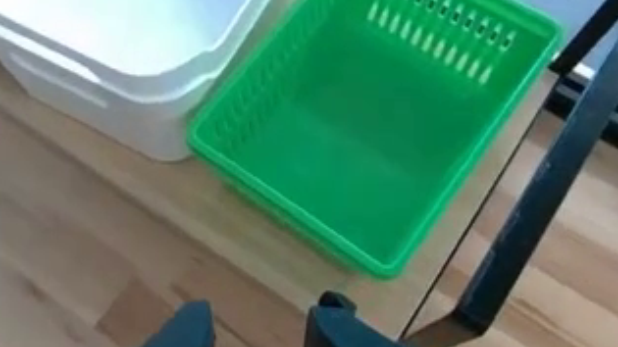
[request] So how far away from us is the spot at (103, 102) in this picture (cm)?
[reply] The spot at (103, 102) sits 29.6 cm from the camera.
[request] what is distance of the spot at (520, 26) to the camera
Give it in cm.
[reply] Relative to the camera, the spot at (520, 26) sits at a depth of 33.1 cm.
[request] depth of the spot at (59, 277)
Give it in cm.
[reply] Looking through the camera, the spot at (59, 277) is about 36.3 cm away.
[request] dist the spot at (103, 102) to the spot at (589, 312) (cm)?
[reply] Straight-line distance, the spot at (103, 102) to the spot at (589, 312): 29.4 cm.
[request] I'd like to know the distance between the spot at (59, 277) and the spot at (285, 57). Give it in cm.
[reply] The spot at (59, 277) and the spot at (285, 57) are 18.4 cm apart.
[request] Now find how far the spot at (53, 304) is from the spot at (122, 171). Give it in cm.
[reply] distance from the spot at (122, 171) to the spot at (53, 304) is roughly 9.2 cm
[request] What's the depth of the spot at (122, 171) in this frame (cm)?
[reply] From the lens, the spot at (122, 171) is about 34.7 cm away.
